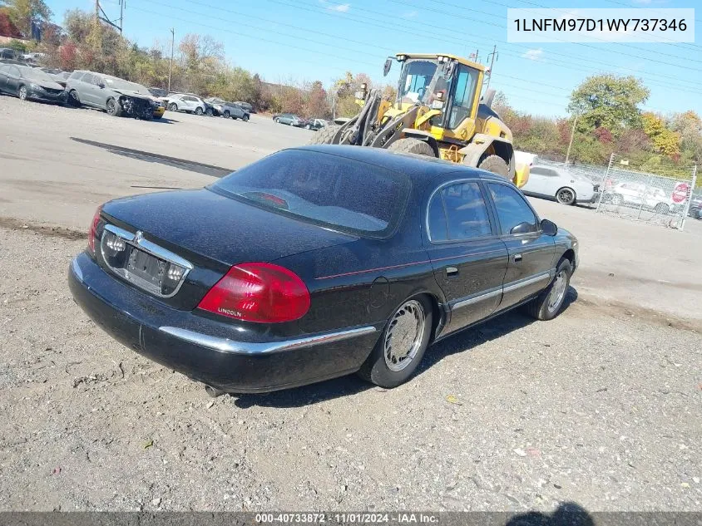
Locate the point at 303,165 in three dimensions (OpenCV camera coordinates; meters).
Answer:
(-0.36, -0.73, 4.30)

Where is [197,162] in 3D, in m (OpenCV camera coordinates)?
(-3.99, -2.62, 14.95)

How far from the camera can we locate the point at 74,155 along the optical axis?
39.3ft

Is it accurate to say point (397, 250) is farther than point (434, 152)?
No

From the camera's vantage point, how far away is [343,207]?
3.85 metres

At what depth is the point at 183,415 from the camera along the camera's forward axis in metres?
3.22

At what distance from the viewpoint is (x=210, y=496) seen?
263 centimetres

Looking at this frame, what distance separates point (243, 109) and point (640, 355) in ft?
180

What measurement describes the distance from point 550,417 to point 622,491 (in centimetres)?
78

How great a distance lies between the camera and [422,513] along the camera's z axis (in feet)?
9.03

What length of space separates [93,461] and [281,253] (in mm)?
1356

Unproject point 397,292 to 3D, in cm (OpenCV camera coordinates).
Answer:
(29, 19, 359)

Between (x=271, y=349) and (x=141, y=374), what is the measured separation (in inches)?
45.0

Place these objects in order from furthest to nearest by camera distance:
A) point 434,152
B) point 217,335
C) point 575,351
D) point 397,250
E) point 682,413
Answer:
point 434,152, point 575,351, point 682,413, point 397,250, point 217,335

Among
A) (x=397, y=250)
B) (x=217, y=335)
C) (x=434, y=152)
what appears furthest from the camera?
(x=434, y=152)

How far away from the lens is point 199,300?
2956 mm

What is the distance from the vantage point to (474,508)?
2.85m

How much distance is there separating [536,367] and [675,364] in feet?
5.48

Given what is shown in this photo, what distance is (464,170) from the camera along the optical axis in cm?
468

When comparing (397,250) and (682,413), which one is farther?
(682,413)

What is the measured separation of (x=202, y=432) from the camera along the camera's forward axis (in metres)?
3.10

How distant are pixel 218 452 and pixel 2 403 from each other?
1202 millimetres
